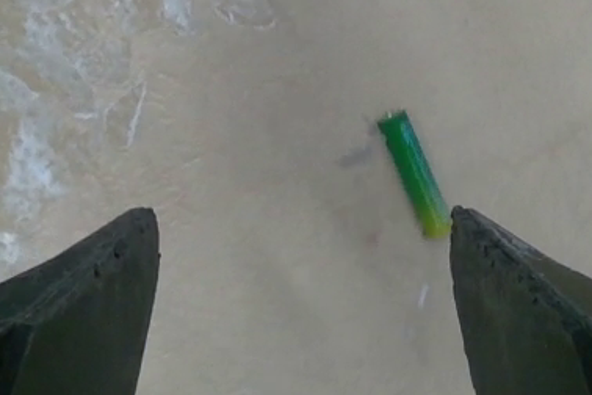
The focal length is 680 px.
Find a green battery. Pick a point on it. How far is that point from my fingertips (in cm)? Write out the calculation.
Where the fingertips would meet: pixel (304, 224), depth ≈ 14.8 cm
Green battery: pixel (395, 124), depth ≈ 22.6 cm
Forward = object depth - fingertip depth = 22.6 - 14.8 = 7.8 cm
Right of the fingertips ≈ 2.9 cm
Down from the fingertips ≈ -1.9 cm
Straight-line distance = √(forward² + right² + down²) = √(7.8² + 2.9² + (-1.9)²) = 8.5 cm
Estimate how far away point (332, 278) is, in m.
0.232
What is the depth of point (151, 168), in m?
0.226
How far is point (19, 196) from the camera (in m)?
0.224
